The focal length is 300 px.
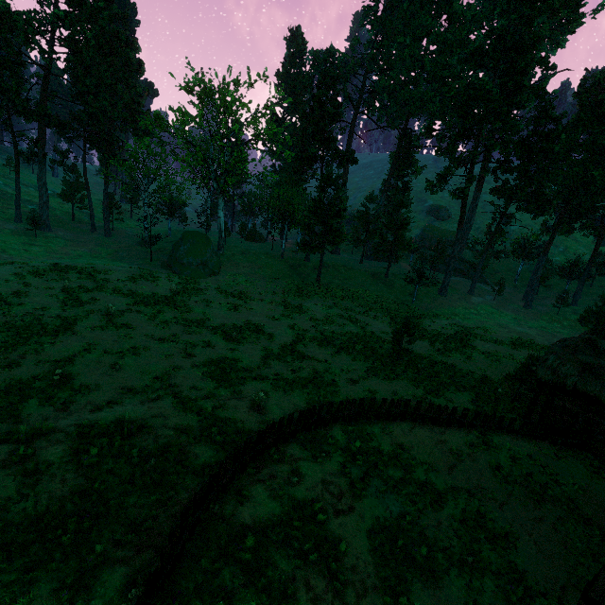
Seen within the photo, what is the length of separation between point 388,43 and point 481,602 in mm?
65061

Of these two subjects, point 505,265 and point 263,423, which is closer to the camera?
point 263,423

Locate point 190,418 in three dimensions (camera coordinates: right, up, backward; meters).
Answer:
(-4.28, -4.43, -11.57)

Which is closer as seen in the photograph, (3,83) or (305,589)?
(305,589)

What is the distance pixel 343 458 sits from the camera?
12.8m

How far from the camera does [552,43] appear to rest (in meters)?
44.4

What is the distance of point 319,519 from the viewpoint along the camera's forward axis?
9562 mm

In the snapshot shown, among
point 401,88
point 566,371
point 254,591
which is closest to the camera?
point 254,591

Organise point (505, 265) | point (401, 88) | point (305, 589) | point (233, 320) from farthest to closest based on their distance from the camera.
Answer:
1. point (505, 265)
2. point (401, 88)
3. point (233, 320)
4. point (305, 589)

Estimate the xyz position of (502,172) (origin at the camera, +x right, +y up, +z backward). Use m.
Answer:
(25.49, 16.57, -38.56)

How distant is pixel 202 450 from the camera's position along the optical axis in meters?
10.3

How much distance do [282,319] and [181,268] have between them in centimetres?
1667

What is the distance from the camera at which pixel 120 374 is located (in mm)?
15148

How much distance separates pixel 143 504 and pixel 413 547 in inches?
354

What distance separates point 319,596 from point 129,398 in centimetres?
1020

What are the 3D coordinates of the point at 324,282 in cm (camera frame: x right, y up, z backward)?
(299, 273, -4066)

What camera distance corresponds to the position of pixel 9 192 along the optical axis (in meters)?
50.4

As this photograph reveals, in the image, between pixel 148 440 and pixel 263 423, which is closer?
pixel 148 440

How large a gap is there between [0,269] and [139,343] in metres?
18.3

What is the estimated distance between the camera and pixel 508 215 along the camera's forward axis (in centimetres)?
4234

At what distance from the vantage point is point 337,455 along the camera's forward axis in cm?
1276

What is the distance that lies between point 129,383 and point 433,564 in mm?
14305

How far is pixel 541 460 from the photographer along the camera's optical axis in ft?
47.3
